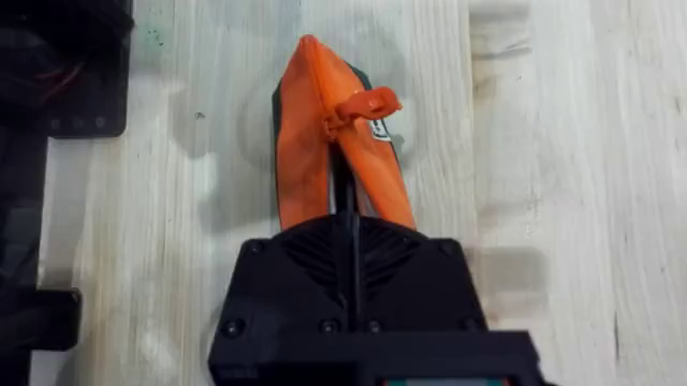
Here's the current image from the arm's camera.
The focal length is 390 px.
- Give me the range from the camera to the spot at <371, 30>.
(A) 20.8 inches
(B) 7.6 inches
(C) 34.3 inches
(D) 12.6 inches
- D
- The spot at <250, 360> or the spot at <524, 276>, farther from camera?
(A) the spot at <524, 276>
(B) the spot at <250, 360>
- A
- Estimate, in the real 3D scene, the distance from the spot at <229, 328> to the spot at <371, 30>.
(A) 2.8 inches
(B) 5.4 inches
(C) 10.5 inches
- C
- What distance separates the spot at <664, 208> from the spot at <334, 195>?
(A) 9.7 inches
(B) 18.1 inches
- A
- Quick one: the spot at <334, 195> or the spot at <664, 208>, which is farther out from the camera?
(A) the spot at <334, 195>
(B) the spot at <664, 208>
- B
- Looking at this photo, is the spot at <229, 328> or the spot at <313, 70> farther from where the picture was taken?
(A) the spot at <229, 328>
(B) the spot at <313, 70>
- B
